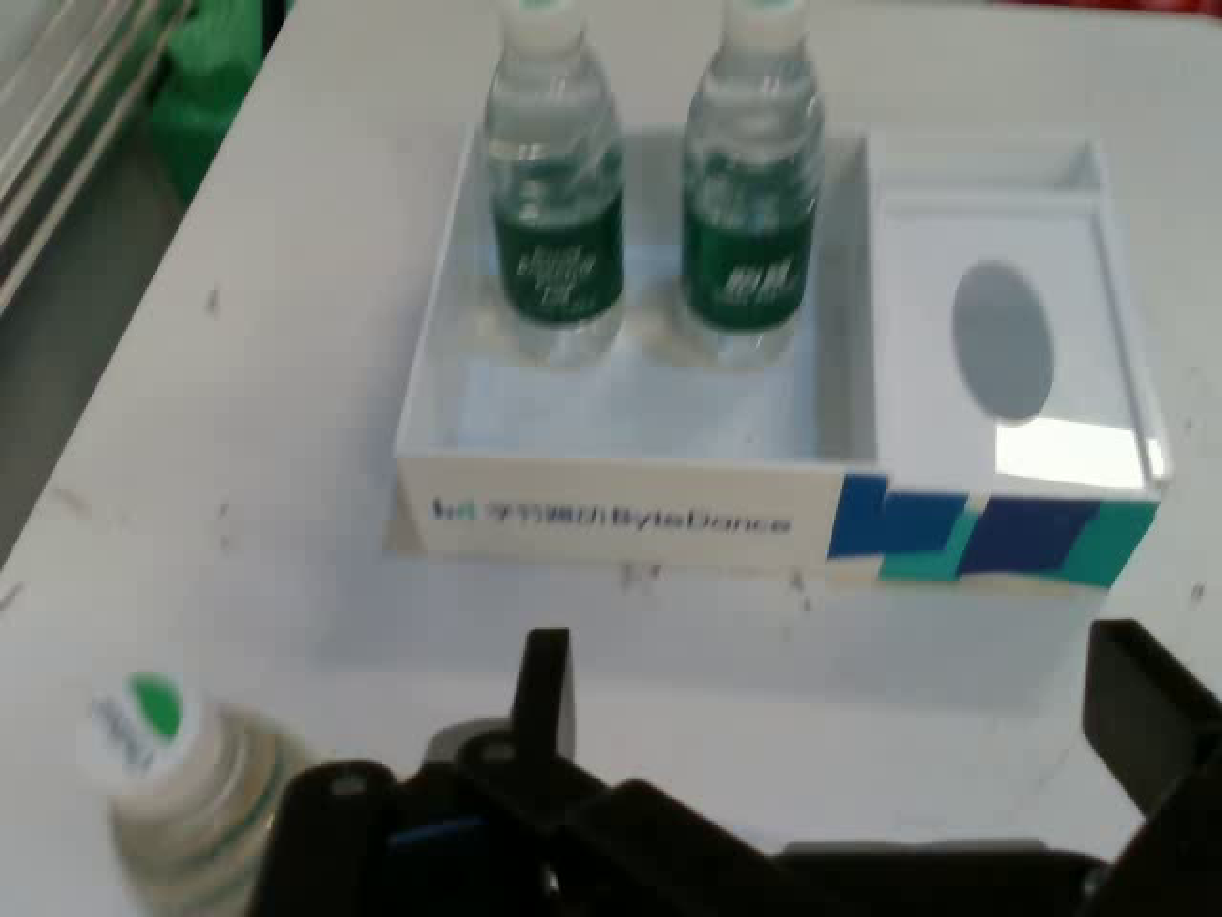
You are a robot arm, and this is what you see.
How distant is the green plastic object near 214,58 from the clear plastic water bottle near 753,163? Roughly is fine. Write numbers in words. Fifty-two centimetres
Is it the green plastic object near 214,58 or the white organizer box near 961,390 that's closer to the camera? The white organizer box
